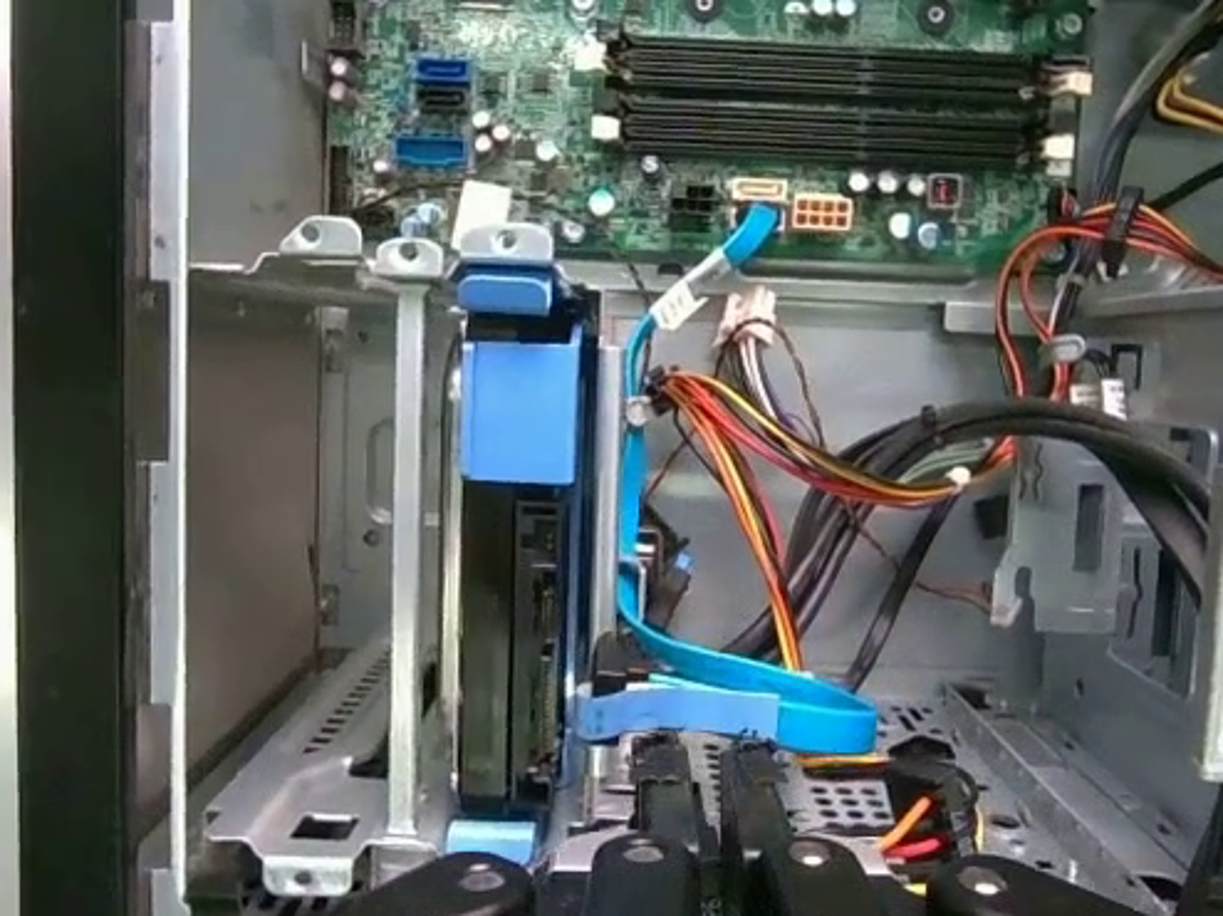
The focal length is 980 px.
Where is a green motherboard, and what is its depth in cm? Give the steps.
Location: (647, 25)
Endpoints: (330, 47), (1083, 47)
Size in the image = 1083 - 330 = 753 px
Real size ≈ 24.3 cm
Distance from the camera = focal length × real size / size in the image = 980 × 24.3 / 753 = 31.6 cm
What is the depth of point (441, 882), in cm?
10.6
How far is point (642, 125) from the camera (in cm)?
31.4
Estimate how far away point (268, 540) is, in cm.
28.5
